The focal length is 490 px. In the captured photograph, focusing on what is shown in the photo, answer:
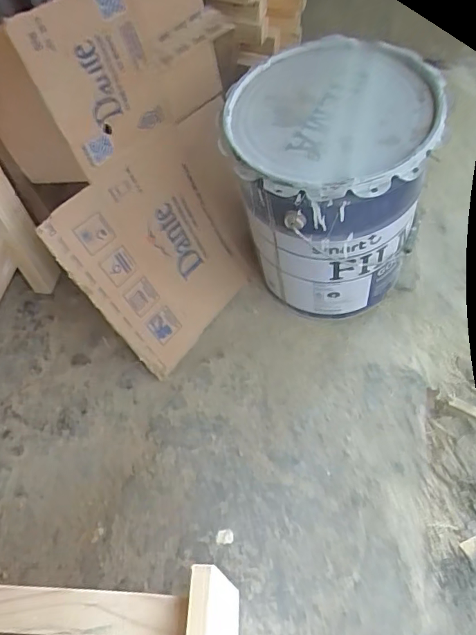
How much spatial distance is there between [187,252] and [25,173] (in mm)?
303

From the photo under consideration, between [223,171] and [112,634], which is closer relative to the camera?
[112,634]

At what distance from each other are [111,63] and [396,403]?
0.693 m

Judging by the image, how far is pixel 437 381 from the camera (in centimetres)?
89.7

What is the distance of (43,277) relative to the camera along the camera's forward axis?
3.093ft

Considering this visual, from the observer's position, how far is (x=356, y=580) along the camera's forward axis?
2.188 feet

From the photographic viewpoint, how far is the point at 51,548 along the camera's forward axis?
742 millimetres

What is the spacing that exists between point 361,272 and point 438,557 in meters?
0.447

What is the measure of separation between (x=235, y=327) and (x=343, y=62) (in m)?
0.470

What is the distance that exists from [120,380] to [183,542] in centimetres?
29.2

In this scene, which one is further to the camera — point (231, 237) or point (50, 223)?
point (231, 237)

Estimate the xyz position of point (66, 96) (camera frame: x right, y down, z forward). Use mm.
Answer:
(-255, -328, 723)

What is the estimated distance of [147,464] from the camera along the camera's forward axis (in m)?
0.786

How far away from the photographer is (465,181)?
1142 mm

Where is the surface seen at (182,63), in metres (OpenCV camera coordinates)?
(-0.091, -0.419, 0.806)

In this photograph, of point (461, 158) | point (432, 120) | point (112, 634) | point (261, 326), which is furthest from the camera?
point (461, 158)

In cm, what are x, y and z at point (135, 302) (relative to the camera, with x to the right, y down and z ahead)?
(-17.6, -2.6, 84.1)

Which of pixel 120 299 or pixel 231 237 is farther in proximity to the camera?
pixel 231 237

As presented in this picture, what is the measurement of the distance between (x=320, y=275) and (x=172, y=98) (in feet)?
1.260

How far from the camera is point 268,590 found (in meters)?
0.664

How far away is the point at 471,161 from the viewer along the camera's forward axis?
3.860ft

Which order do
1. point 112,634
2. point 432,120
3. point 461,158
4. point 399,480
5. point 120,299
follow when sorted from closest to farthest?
point 112,634
point 432,120
point 399,480
point 120,299
point 461,158

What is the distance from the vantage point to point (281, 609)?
651 mm
